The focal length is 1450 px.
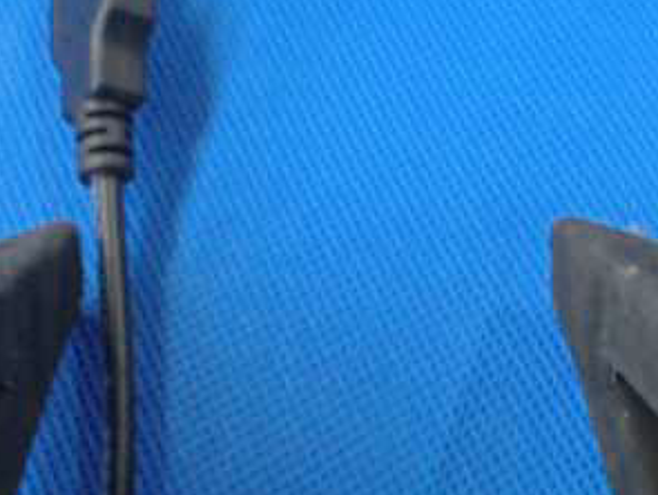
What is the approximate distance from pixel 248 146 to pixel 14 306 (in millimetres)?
57

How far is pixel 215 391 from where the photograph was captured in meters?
0.165

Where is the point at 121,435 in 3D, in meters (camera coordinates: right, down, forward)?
(-0.022, 0.020, 0.155)

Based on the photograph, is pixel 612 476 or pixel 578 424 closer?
pixel 612 476

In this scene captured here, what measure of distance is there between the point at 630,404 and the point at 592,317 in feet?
0.039

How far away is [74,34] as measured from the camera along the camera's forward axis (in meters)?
0.169

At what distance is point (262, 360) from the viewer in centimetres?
16.7

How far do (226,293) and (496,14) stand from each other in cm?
5.4

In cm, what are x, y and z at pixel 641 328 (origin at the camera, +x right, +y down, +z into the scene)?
(2.7, 0.7, 12.5)

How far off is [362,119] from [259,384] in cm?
3.8

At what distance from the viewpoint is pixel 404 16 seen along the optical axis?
0.619 feet

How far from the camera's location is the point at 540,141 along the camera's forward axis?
182mm

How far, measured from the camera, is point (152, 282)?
170 mm

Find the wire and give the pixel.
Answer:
[112, 302]

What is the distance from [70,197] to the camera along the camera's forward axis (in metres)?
0.171

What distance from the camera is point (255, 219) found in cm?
17.5
